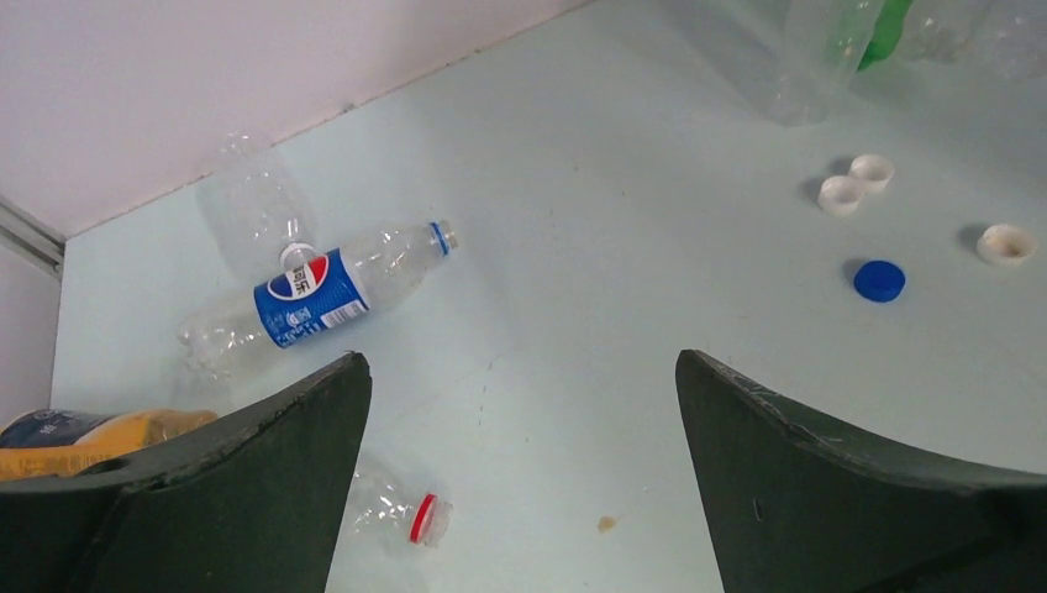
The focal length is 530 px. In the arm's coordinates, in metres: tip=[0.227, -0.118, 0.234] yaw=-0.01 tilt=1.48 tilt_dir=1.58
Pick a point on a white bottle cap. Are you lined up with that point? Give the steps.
White bottle cap: pixel (871, 167)
Spot straight below the gripper: (591, 522)
Gap right in the picture ≈ 0.252 m
Gap up in the picture ≈ 0.263 m
Picture right, in the arm's axes = (cos(yaw), sin(yaw)) = (cos(-0.01), sin(-0.01)) = (1.000, -0.010)
Picture up, in the arm's axes = (-sin(yaw), cos(yaw)) = (0.010, 1.000)
Move = gap right · picture right + gap up · picture up = 0.252 · (1.000, -0.010) + 0.263 · (0.010, 1.000) = (0.255, 0.260) m
Goal = tip + move = (0.227, -0.118) + (0.255, 0.260) = (0.482, 0.142) m
Length of the move = √(0.255² + 0.260²) = 0.364 m
Lined up (within 0.02 m)? 0.364 ≥ 0.02, so no
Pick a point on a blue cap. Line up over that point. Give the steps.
Blue cap: pixel (882, 277)
Spot straight below the gripper: (591, 522)
Gap right in the picture ≈ 0.222 m
Gap up in the picture ≈ 0.153 m
Picture right, in the arm's axes = (cos(yaw), sin(yaw)) = (cos(-0.01), sin(-0.01)) = (1.000, -0.010)
Picture up, in the arm's axes = (-sin(yaw), cos(yaw)) = (0.010, 1.000)
Move = gap right · picture right + gap up · picture up = 0.222 · (1.000, -0.010) + 0.153 · (0.010, 1.000) = (0.224, 0.151) m
Goal = tip + move = (0.227, -0.118) + (0.224, 0.151) = (0.451, 0.033) m
Length of the move = √(0.224² + 0.151²) = 0.270 m
Lined up before the move (within 0.02 m)? 0.270 ≥ 0.02, so no
